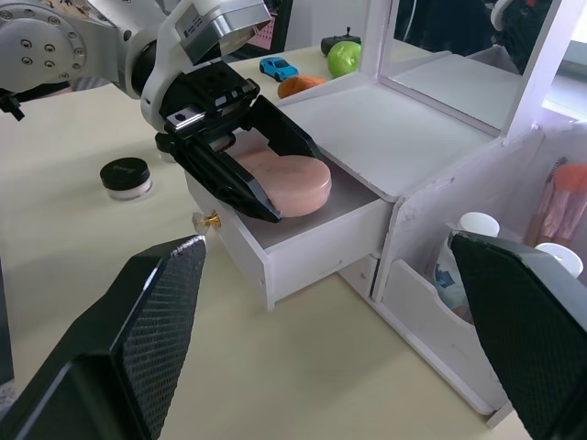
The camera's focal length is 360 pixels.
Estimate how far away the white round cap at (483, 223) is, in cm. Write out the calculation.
Actual span ≈ 2.5 cm
Opposite edges: (460, 219), (499, 227)
Span in the image = √((499 − 460)² + (227 − 219)²) = 40 px
Depth = focal length × actual span / span in the image = 360 × 2.5 / 40 = 22.5 cm
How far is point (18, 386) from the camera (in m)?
0.251
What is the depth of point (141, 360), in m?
0.061
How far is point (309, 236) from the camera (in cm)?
21.8
